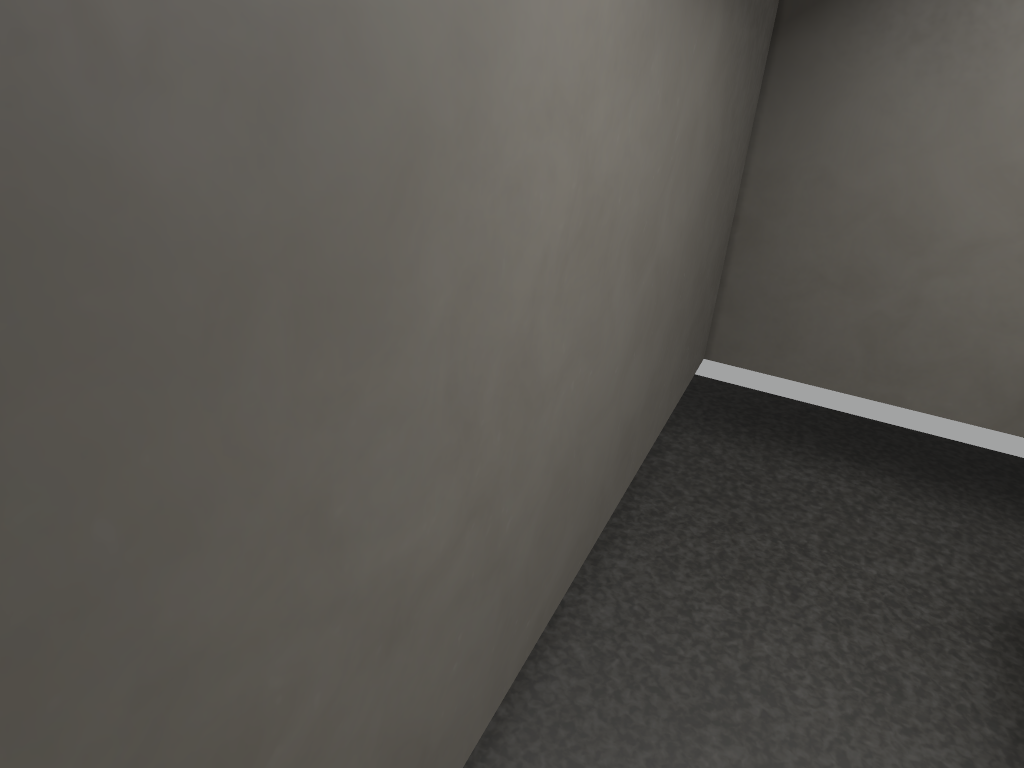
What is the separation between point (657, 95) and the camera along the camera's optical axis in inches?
90.80

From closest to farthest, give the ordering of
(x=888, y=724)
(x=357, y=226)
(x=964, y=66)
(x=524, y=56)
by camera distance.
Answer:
(x=357, y=226) < (x=524, y=56) < (x=888, y=724) < (x=964, y=66)

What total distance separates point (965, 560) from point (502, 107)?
437.4cm

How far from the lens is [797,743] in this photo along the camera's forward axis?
10.805ft

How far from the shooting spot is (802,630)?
3.89m

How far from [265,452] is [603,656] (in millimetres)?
2996

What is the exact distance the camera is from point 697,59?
265.5 centimetres

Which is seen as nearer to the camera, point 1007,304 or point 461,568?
point 461,568

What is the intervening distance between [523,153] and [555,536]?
1.43m

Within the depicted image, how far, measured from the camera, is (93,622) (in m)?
0.82

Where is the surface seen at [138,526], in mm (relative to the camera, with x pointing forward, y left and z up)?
(839, 410, -157)

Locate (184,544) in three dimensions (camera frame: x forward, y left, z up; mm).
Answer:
(914, 392, -192)

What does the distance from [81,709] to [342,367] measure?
527mm

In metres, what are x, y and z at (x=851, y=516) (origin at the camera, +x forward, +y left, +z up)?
(4.789, -2.128, -0.830)

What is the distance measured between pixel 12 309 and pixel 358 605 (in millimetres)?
872

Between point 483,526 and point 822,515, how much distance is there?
11.682 ft

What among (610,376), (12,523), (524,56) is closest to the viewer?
(12,523)

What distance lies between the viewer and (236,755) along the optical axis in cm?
113.5

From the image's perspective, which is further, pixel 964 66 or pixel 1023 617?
pixel 1023 617

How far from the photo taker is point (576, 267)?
2.02 meters

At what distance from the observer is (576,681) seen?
11.489 ft

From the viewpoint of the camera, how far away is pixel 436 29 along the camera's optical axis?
1122 mm

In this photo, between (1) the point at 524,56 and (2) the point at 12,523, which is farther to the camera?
(1) the point at 524,56
